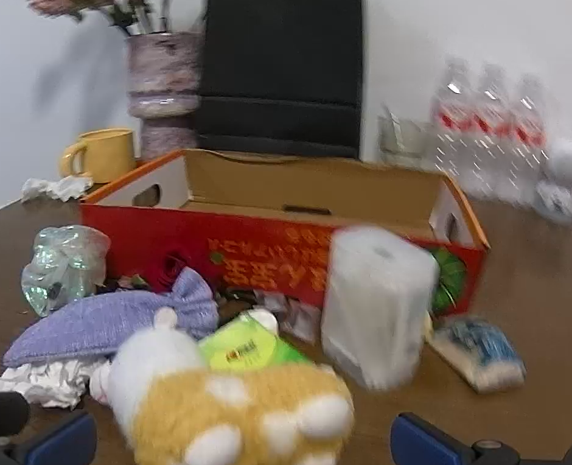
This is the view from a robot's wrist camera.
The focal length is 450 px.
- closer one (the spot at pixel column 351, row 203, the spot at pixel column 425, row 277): the spot at pixel column 425, row 277
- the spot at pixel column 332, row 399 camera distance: 0.186 m
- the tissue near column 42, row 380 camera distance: 0.220 m
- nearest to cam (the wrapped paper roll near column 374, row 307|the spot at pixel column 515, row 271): the wrapped paper roll near column 374, row 307
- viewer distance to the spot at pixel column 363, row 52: 0.627 m
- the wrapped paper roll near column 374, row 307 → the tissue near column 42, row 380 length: 0.197 m
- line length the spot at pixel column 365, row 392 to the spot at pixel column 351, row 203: 0.318 m
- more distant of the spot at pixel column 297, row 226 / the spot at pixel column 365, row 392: the spot at pixel column 297, row 226
